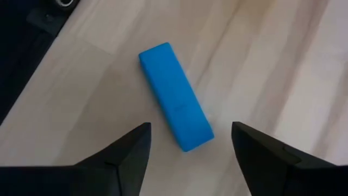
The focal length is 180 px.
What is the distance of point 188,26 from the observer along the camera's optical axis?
14.5 cm

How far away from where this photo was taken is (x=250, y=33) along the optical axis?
14.9 cm

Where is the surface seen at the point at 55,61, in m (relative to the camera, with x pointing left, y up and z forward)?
(0.091, 0.028, 0.133)

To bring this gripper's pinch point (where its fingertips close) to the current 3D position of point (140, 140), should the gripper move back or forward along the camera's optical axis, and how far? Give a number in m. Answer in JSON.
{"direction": "back", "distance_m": 0.026}

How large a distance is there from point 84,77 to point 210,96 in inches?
3.90

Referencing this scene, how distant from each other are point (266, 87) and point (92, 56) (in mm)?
142

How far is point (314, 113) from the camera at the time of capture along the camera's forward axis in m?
0.148

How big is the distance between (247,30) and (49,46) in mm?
159

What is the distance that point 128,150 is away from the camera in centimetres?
7.0

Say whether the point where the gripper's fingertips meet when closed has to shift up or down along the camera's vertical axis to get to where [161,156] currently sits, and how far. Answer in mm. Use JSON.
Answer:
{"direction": "down", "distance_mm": 25}

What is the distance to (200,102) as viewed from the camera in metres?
0.140

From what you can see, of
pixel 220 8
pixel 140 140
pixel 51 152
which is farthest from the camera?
pixel 220 8

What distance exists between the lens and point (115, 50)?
138 mm

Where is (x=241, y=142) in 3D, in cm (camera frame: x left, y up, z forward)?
(-3.5, -2.3, 9.2)

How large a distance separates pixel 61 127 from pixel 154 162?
0.073 m

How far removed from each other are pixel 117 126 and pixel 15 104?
75 mm

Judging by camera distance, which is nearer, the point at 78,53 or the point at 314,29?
the point at 78,53

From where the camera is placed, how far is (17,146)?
0.125m

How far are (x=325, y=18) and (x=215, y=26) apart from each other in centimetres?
10.3

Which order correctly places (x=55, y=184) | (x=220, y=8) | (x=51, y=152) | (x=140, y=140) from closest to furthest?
(x=55, y=184)
(x=140, y=140)
(x=51, y=152)
(x=220, y=8)

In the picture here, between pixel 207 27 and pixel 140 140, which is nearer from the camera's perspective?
pixel 140 140

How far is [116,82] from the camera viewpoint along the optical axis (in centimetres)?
13.5

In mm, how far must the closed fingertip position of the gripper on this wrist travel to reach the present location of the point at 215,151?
42

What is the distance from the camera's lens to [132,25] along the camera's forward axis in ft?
0.461

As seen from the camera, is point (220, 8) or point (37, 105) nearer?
point (37, 105)

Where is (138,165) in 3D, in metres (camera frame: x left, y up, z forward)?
(0.017, -0.030, 0.081)

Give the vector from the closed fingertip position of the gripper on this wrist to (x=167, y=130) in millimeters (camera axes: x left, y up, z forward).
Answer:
(16, -5, 27)
